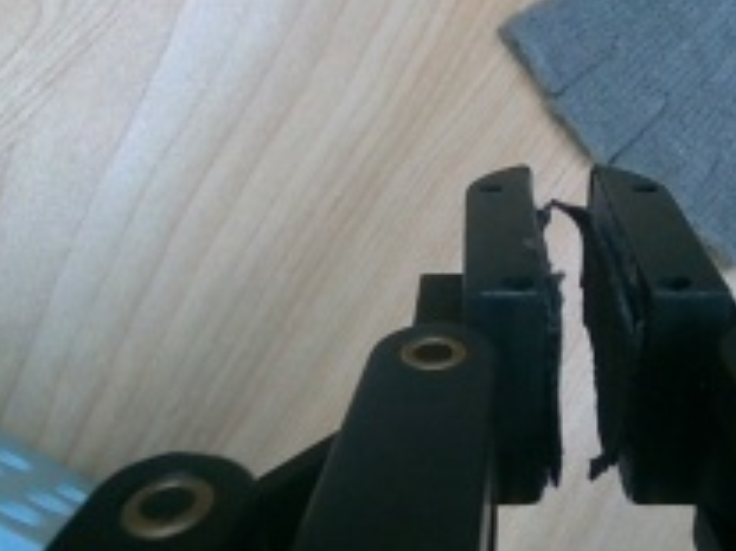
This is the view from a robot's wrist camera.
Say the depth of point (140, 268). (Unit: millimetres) around 205 mm
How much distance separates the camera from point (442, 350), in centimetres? around 8.0 cm
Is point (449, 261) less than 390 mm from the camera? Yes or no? yes
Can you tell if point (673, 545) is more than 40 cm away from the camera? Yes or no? no
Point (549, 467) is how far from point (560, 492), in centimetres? around 12.1 cm
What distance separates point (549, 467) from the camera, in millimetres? around 88 mm
